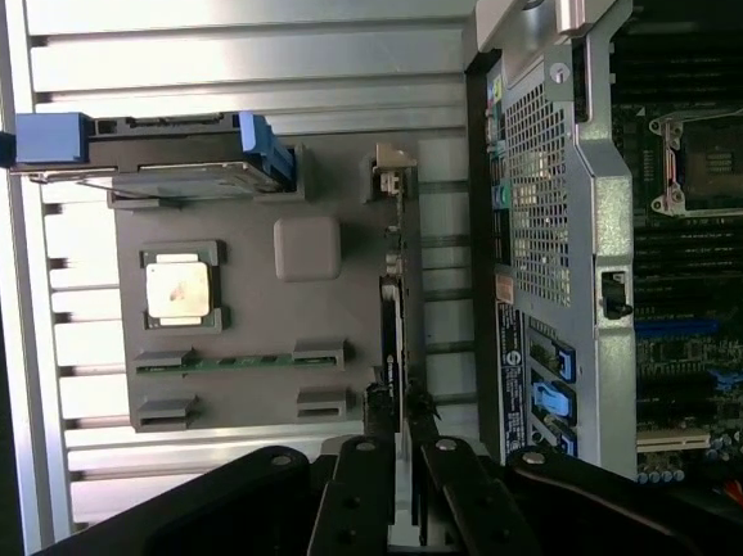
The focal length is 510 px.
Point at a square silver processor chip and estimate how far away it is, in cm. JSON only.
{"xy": [178, 289], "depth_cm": 34.7}
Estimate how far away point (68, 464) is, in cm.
37.5
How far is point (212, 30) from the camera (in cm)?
36.2
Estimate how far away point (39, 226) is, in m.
0.363
